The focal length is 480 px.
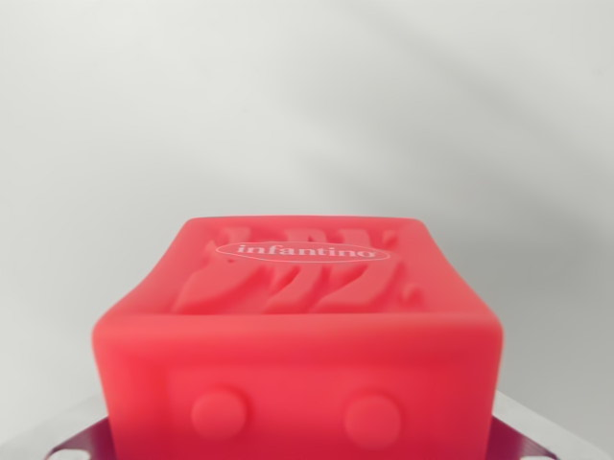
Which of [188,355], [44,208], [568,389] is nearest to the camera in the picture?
[188,355]

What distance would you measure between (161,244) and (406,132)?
13.8 cm

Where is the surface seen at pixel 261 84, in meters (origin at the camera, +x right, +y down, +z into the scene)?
(-0.026, -0.071, 0.234)

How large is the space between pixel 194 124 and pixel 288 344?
0.193m

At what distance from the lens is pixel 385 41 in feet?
0.749

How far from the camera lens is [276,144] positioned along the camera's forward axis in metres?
0.241

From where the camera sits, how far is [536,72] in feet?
0.762

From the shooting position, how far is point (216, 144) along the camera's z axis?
241 millimetres

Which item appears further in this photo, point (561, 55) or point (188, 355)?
point (561, 55)

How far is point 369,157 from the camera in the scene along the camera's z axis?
0.244 meters

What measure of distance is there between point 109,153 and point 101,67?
41mm

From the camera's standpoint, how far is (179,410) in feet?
0.229

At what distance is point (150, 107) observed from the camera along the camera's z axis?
236mm

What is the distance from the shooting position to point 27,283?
0.261m

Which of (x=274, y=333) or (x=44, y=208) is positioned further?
(x=44, y=208)

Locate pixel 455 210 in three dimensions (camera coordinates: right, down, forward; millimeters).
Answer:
(72, -11, 251)

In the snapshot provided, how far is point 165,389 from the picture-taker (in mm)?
68

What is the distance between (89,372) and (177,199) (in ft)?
0.377

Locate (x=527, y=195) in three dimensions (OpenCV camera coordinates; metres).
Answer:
(0.108, -0.018, 0.249)

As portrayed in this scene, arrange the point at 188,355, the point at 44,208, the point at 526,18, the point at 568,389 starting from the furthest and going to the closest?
the point at 568,389 → the point at 44,208 → the point at 526,18 → the point at 188,355

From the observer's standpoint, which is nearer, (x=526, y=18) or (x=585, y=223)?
(x=526, y=18)

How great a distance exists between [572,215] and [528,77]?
0.075 m

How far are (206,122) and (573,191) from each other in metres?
0.187
